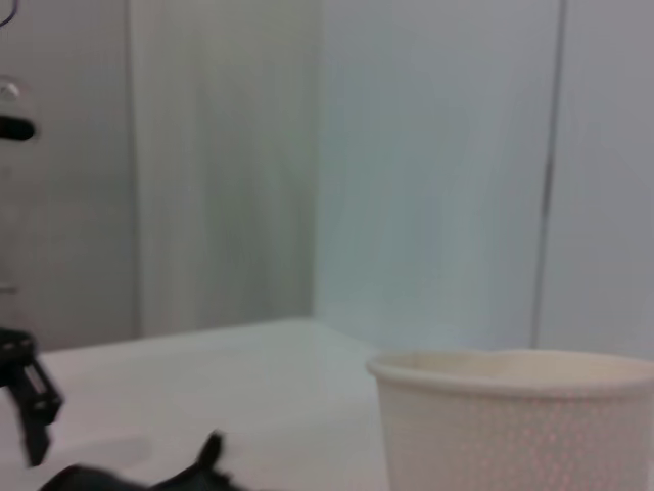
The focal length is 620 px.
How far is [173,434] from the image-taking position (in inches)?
20.11

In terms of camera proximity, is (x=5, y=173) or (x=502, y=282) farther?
(x=5, y=173)

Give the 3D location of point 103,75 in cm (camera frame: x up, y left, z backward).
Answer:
(31.5, 42.1, -114.3)

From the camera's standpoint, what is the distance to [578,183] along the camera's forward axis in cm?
51.3

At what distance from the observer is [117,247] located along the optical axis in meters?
1.207

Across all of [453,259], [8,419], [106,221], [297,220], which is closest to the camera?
[8,419]

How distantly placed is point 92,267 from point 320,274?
54.3 centimetres

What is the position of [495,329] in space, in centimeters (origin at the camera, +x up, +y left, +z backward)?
(-8.0, -15.6, -60.2)

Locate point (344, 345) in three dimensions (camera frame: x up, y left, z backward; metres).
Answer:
(-0.122, -0.014, -0.769)

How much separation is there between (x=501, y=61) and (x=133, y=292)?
2.932 ft

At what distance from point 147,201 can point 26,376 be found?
2.829ft

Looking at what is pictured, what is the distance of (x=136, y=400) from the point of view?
580mm

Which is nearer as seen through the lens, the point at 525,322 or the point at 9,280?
the point at 525,322

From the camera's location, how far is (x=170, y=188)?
47.48 inches

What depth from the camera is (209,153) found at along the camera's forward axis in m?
1.085

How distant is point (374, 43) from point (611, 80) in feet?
1.096

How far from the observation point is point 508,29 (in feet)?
1.893

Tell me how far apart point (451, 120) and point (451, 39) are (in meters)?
0.083

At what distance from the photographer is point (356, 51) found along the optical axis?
78.7 cm

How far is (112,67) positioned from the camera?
45.18 inches

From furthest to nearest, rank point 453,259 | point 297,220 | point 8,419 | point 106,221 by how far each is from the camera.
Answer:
point 106,221
point 297,220
point 453,259
point 8,419

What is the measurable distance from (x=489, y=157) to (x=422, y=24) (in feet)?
0.606
